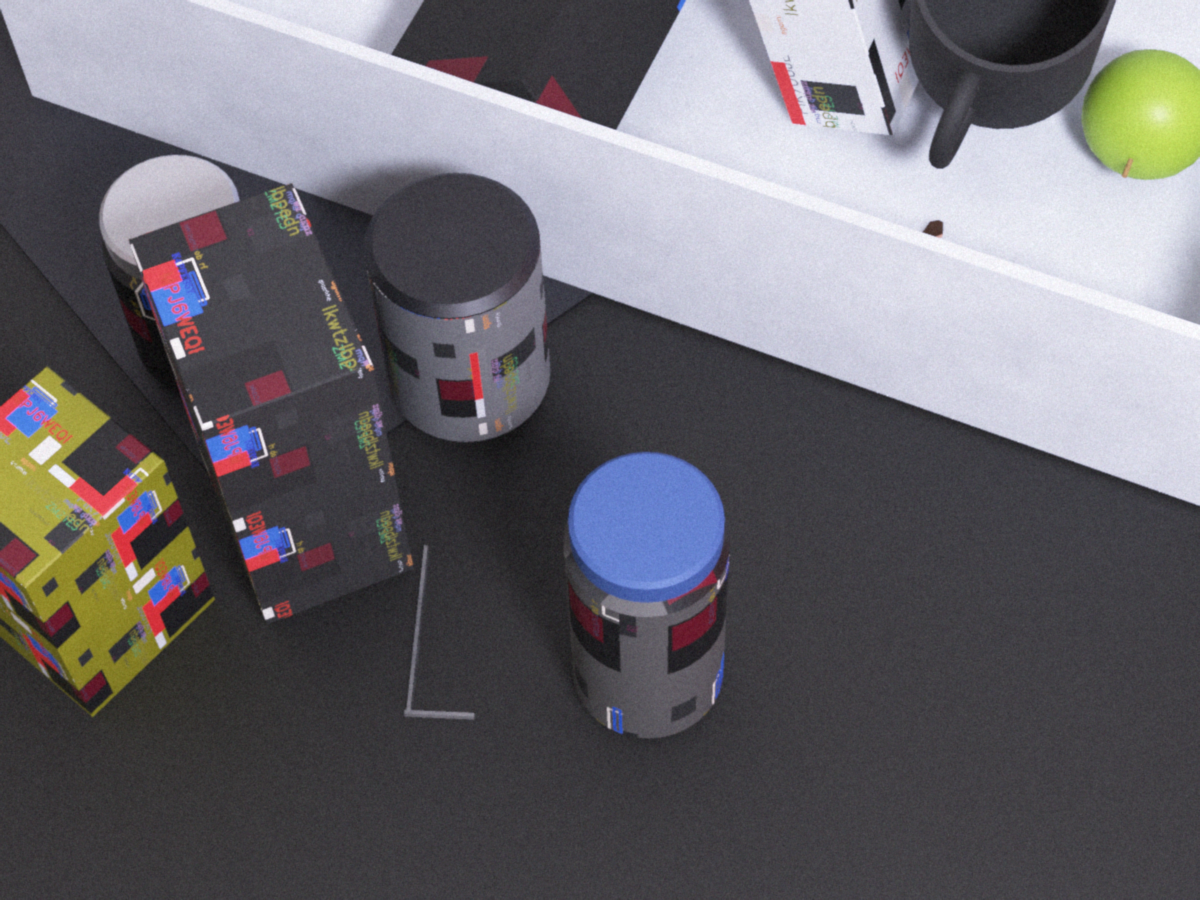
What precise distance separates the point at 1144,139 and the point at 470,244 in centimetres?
32.3

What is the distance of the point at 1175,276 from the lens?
1095 millimetres

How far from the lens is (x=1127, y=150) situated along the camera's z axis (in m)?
1.087

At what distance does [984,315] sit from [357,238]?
310 millimetres

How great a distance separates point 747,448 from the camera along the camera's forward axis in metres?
1.061

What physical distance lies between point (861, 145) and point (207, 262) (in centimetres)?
36.6

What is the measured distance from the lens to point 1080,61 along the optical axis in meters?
1.027

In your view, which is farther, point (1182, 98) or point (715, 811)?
point (1182, 98)

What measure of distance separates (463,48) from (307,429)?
0.248m

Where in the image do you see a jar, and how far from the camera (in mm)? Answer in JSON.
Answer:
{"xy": [647, 593], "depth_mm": 874}

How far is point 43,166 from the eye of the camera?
1146 mm

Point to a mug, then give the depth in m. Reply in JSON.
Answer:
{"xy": [1004, 44], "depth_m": 1.104}

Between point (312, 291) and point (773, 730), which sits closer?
point (312, 291)

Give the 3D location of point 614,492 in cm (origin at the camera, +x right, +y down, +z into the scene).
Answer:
(0.5, 1.6, 89.0)

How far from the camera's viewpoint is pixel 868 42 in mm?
1076

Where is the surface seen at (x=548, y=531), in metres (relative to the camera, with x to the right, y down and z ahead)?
(-0.023, 0.036, 1.042)

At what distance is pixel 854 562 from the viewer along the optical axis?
1.031 metres

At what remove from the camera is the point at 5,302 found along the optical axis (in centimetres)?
111.0

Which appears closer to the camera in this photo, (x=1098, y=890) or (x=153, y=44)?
(x=1098, y=890)
